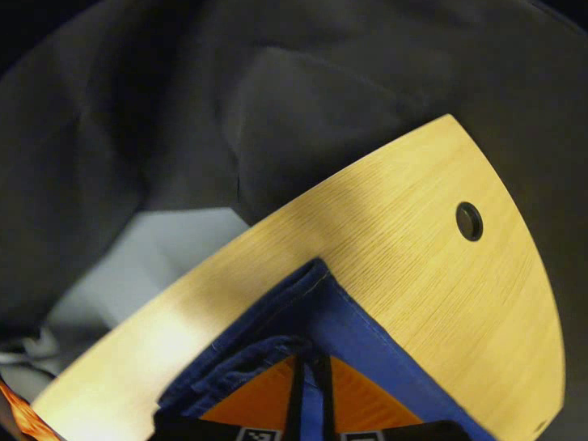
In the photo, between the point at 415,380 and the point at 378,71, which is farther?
the point at 378,71

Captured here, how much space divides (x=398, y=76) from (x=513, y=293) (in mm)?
461

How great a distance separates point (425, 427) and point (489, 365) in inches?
14.04

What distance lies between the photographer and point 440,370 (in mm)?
223

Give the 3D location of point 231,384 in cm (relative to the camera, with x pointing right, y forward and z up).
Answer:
(-5.5, 16.7, -14.9)

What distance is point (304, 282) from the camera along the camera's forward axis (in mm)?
211

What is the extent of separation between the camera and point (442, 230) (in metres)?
0.283

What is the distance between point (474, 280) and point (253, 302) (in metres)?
0.284

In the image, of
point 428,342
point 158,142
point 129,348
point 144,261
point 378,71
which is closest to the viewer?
point 129,348

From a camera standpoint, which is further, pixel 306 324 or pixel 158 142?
pixel 158 142

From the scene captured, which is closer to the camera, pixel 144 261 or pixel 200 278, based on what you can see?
pixel 200 278

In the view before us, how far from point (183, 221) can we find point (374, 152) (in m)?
0.898

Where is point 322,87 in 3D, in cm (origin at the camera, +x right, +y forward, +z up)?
(4.8, 44.6, 29.8)

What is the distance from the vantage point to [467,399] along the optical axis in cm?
21.7

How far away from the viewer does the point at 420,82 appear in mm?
349

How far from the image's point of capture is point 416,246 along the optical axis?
26.4 cm

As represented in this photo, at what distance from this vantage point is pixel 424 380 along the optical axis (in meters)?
0.211

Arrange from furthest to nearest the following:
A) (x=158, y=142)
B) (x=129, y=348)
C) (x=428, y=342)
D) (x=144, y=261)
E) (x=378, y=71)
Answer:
(x=144, y=261) > (x=158, y=142) > (x=378, y=71) > (x=428, y=342) > (x=129, y=348)

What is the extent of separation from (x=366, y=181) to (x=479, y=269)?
0.695 ft

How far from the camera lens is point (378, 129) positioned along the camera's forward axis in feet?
1.630

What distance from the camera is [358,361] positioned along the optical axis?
203 mm

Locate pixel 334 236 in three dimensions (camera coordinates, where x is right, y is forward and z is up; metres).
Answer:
(0.038, 0.242, -0.017)

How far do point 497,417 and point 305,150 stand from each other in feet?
2.589
